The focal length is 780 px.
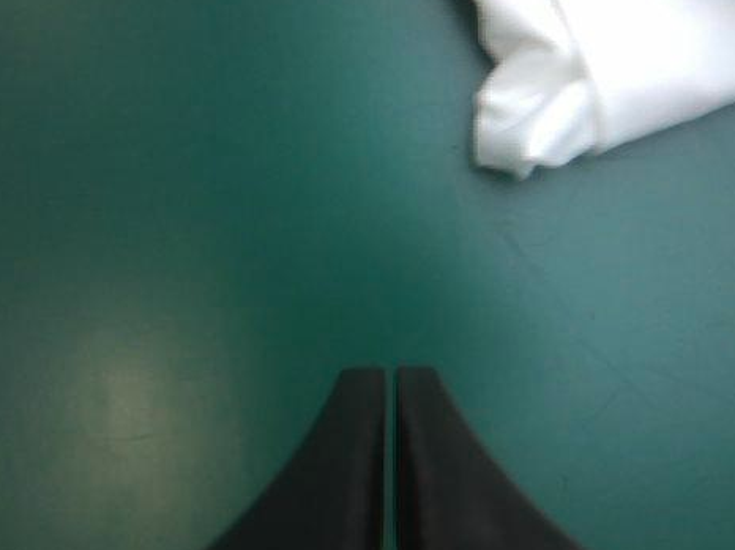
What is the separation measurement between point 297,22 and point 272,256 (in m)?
0.087

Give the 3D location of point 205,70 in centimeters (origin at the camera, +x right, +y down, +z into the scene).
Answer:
(-6.0, -7.7, 28.8)

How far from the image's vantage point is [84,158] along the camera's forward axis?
0.964 feet

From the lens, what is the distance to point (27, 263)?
0.298m

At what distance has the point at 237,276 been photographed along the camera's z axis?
0.291 metres

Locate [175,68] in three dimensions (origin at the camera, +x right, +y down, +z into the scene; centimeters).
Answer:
(-7.2, -7.7, 28.9)

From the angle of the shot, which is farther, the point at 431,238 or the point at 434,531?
the point at 431,238

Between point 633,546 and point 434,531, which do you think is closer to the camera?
point 434,531

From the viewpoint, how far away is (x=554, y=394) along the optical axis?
0.931ft

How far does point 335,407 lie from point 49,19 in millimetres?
249

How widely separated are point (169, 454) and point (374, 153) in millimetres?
134

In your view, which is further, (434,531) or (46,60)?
(46,60)

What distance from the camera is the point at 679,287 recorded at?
278mm

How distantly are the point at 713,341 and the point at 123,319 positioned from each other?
21.4cm

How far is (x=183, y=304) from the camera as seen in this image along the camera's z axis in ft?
0.962

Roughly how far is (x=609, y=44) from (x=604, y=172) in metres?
0.046

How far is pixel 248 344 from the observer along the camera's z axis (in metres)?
0.292

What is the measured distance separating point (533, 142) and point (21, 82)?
0.192m

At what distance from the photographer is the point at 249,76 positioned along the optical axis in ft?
0.941

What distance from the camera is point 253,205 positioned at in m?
0.289

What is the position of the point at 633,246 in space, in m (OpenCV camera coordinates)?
(0.095, -0.010, 0.279)
